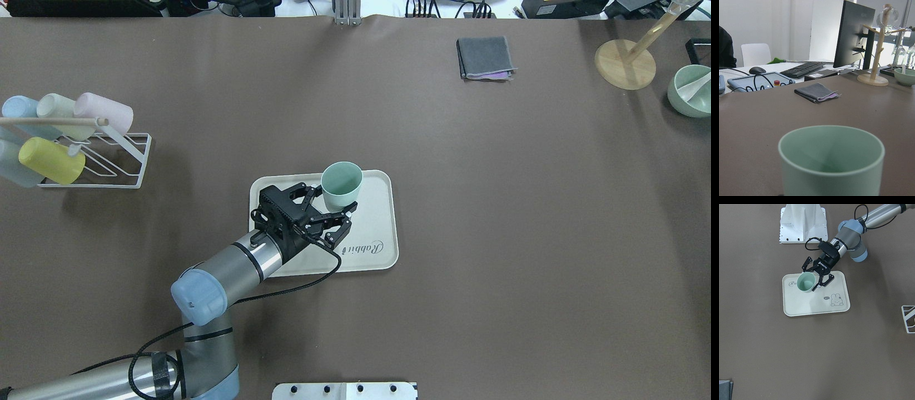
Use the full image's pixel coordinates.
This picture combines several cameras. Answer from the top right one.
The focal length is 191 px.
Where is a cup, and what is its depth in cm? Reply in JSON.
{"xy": [831, 160], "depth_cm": 17.5}
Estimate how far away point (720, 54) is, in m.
1.43
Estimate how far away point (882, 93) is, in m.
0.78
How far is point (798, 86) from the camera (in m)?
0.78
